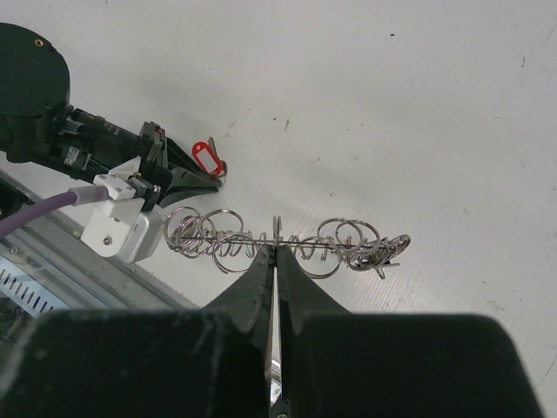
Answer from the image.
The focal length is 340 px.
Estimate the camera's range to the red tag at pixel [204, 154].
=> 40.7 centimeters
Sideways distance, fingertips to the red tag at pixel [204, 154]?
=> left by 9.0 centimeters
